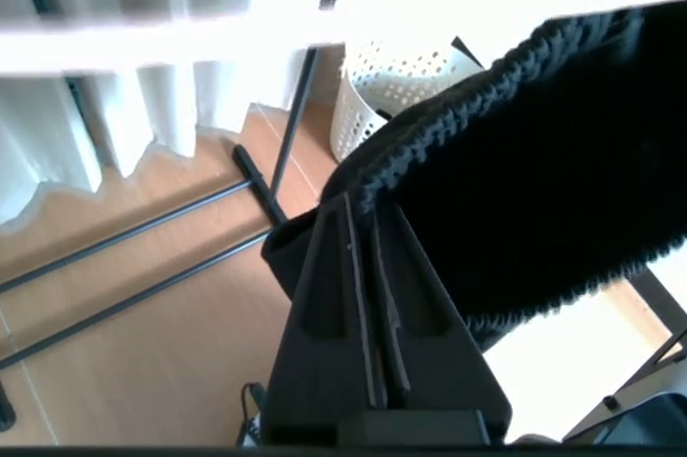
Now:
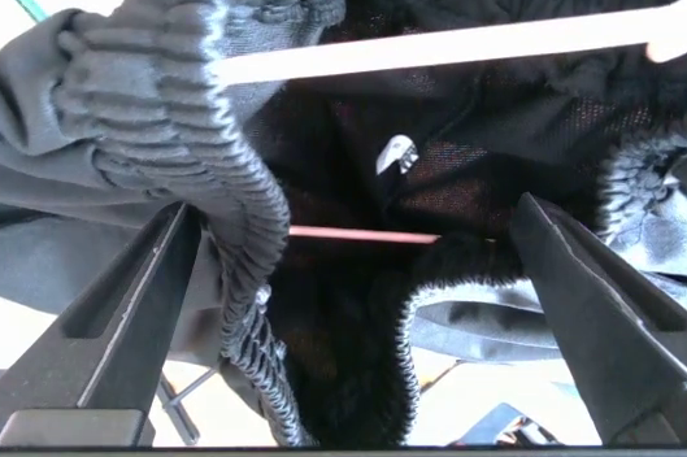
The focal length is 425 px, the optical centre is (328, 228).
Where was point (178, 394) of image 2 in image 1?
out of view
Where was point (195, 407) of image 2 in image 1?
[16, 381]
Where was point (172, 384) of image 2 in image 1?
out of view
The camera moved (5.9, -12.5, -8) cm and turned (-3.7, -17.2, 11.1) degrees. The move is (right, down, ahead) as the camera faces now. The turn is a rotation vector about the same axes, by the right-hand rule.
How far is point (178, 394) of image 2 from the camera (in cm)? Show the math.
In image 1: out of view, so can't triangulate
Depth ≈ 113.0 cm
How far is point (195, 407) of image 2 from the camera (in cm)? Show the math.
In image 1: (16, 381)
Lens distortion: small
Corrected for the turn = (16, 381) rotated by (3.7, 17.2, -11.1) degrees = (210, 369)
Parallax in y = 369 − 407 = -38 px
Pixels from centre = 369 − 228 = 141 px
Depth = (focal length × move down − pixels from centre × move ahead) ÷ parallax = (425 × (-12.5) − 141 × (-8)) ÷ (-38) = (-5312.5 − (-1128)) ÷ (-38) = -4184.5 ÷ (-38) = 110.1 cm
